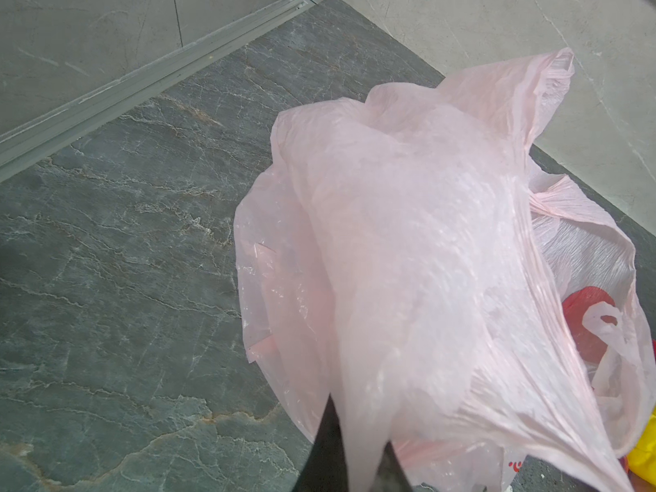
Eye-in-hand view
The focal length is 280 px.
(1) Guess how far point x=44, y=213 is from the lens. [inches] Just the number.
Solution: 9.4
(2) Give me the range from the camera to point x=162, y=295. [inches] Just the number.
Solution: 9.3
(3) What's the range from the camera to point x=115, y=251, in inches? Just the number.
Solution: 9.4
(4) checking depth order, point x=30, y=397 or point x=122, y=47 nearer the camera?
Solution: point x=30, y=397
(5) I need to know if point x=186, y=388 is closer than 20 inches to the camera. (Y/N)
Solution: Y
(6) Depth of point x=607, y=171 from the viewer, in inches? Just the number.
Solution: 18.7
